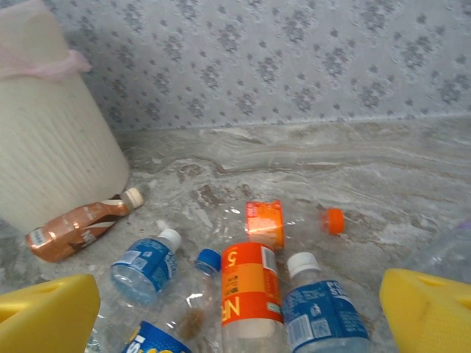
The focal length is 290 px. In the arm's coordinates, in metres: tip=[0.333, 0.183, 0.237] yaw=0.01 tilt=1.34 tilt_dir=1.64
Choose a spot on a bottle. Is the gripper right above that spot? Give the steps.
Bottle: pixel (71, 232)
Going straight down, the gripper lands: below the picture
Error right in the picture: about -0.288 m
Error up in the picture: about 0.219 m
Picture right, in the arm's axes = (cos(yaw), sin(yaw)) = (cos(0.01), sin(0.01)) = (1.000, 0.010)
Picture up, in the arm's axes = (-sin(yaw), cos(yaw)) = (-0.010, 1.000)
Move = error right * picture right + error up * picture up = -0.288 * (1.000, 0.010) + 0.219 * (-0.010, 1.000) = (-0.290, 0.216) m
Goal = tip + move = (0.333, 0.183) + (-0.290, 0.216) = (0.043, 0.399) m
Distance to move = sqrt((-0.290)^2 + 0.216^2) = 0.362 m
Lined up (within 0.02 m)? 0.362 >= 0.02, so no
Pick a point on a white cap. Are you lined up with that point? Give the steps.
White cap: pixel (302, 261)
Going straight down, the gripper lands: below the picture
Error right in the picture: about 0.020 m
Error up in the picture: about 0.118 m
Picture right, in the arm's axes = (cos(yaw), sin(yaw)) = (cos(0.01), sin(0.01)) = (1.000, 0.010)
Picture up, in the arm's axes = (-sin(yaw), cos(yaw)) = (-0.010, 1.000)
Move = error right * picture right + error up * picture up = 0.020 * (1.000, 0.010) + 0.118 * (-0.010, 1.000) = (0.019, 0.118) m
Goal = tip + move = (0.333, 0.183) + (0.019, 0.118) = (0.352, 0.301) m
Distance to move = sqrt(0.019^2 + 0.118^2) = 0.120 m
Lined up (within 0.02 m)? 0.120 >= 0.02, so no
